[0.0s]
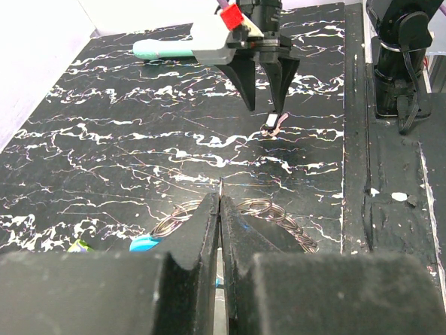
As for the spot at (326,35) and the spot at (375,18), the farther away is the spot at (326,35).
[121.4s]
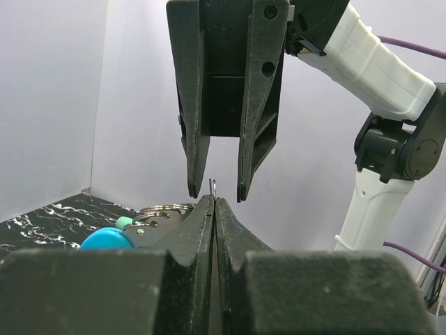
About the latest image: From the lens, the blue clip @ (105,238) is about 11.0 centimeters away.
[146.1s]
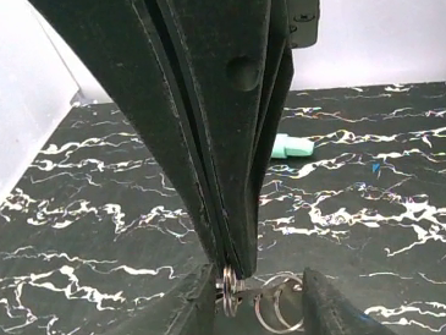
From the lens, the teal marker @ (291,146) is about 63.8 centimeters away.
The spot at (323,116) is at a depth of 69.8 centimeters.
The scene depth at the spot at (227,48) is 10.7 centimeters.
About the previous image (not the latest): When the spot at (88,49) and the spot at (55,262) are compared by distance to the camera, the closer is the spot at (55,262).
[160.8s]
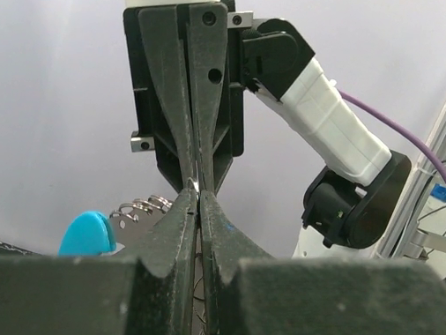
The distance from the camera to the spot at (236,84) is 22.8 centimeters.
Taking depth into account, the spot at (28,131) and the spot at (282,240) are 61.0 centimeters apart.
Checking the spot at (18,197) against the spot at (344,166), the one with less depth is the spot at (344,166).
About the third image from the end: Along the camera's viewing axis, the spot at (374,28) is 61.0 centimeters out.
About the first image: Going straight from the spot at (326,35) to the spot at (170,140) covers 37.3 centimeters.
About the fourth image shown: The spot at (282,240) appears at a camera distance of 79.3 centimeters.
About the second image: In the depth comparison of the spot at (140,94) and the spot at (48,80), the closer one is the spot at (48,80).
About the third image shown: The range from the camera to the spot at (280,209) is 59.1 centimeters.
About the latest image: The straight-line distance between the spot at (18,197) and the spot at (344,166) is 69.8 centimeters.
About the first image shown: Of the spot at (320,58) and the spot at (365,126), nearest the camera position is the spot at (365,126).
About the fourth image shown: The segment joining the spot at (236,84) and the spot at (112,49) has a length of 53.8 centimeters.
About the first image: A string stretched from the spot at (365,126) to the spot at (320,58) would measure 18.2 centimeters.
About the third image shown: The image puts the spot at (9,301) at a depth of 61.1 centimeters.
